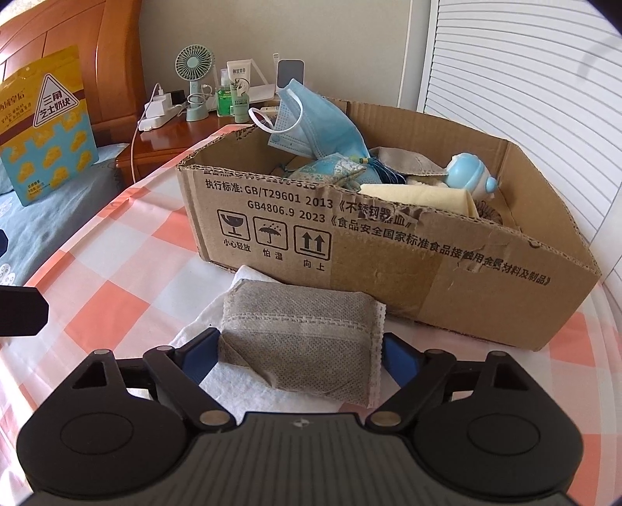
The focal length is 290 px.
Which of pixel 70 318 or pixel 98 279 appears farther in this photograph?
pixel 98 279

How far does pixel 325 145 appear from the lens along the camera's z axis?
260 mm

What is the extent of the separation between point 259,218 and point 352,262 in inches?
2.20

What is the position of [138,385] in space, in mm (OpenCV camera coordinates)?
(-48, 35, 71)

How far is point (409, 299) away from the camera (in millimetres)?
155

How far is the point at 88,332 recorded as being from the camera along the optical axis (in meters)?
0.160

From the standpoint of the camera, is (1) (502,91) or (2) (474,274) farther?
(1) (502,91)

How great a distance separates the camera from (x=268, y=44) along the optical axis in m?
0.694

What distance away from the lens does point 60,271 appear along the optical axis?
196mm

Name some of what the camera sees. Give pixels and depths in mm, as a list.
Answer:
- white tissue sheet (237, 374): 132 mm
- grey pouch (299, 335): 128 mm

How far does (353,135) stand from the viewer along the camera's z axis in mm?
261

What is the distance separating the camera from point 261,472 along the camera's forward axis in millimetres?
40

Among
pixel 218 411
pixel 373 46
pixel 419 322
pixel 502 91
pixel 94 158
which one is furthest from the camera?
pixel 373 46

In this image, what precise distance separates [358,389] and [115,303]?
17.5 centimetres

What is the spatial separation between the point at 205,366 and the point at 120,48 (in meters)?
0.840

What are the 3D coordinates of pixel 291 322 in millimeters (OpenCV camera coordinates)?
(-5, 26, 135)

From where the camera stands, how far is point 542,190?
0.584 feet

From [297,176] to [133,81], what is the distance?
0.718m
